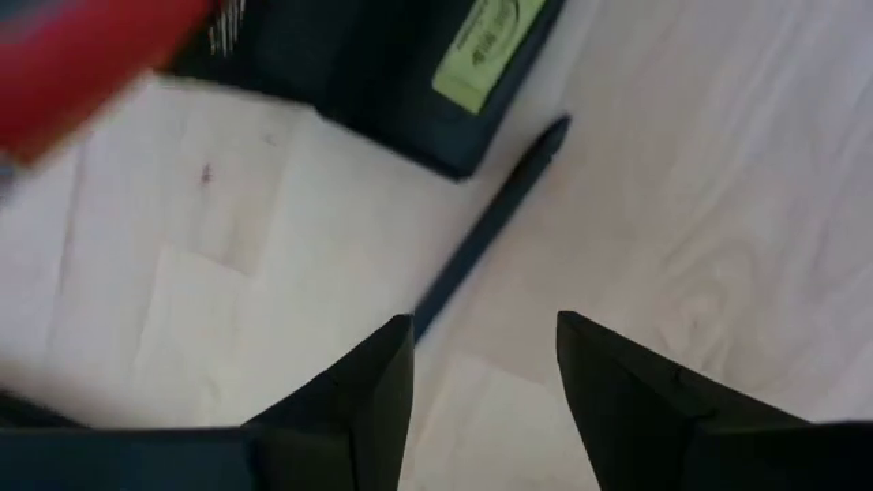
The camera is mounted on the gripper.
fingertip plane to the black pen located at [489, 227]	3 inches.
